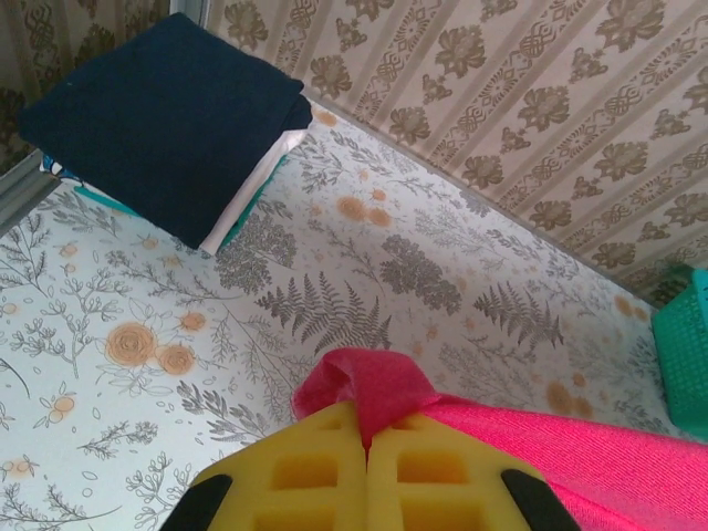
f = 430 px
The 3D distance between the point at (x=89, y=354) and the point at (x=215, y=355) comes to 4.1 inches.
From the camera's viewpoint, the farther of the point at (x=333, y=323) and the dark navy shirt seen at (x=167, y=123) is the point at (x=333, y=323).
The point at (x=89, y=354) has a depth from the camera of 14.2 inches.
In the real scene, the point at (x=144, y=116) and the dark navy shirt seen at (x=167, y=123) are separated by 0.8 inches, point to point.
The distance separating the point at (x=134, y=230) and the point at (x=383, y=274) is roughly 11.0 inches.
